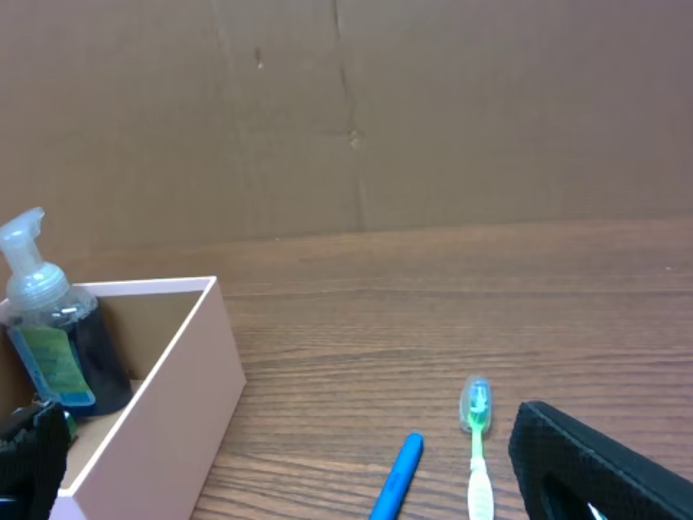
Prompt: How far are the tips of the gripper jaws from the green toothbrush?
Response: 260 millimeters

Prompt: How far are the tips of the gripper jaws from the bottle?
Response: 311 millimeters

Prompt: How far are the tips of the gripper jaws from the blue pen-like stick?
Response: 211 millimeters

